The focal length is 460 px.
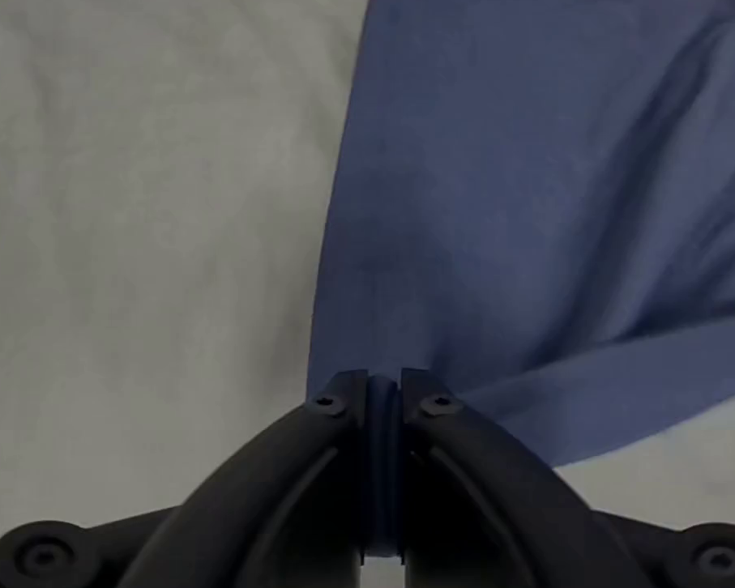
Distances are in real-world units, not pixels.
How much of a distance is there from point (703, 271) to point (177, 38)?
0.357 m

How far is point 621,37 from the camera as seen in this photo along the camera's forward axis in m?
0.222

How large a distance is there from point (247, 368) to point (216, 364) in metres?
0.014

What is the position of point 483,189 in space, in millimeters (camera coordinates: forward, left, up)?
(200, -53, 46)

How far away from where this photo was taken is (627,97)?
0.207 metres

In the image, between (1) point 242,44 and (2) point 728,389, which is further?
(1) point 242,44

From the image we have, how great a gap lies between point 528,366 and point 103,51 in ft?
1.168

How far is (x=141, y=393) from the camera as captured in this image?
19.1 cm

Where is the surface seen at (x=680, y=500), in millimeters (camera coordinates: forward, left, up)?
(161, -130, -98)

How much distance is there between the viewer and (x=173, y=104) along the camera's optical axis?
25.5 centimetres

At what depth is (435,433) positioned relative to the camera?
0.086 m

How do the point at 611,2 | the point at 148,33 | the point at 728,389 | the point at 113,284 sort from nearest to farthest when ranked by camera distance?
the point at 728,389 → the point at 113,284 → the point at 611,2 → the point at 148,33

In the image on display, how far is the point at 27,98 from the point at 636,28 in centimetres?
44.0

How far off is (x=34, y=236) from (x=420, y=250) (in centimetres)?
21.6

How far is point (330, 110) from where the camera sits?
0.246 metres

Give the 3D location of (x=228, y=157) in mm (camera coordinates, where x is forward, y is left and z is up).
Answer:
(236, 77, 72)

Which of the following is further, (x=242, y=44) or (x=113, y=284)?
(x=242, y=44)

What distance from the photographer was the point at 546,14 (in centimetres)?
23.2

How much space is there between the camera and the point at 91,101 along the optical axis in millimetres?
261

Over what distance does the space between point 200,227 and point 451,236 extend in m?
0.123

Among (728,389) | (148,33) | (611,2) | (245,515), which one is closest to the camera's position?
(245,515)

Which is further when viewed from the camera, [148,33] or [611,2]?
[148,33]

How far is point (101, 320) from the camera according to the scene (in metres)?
0.203
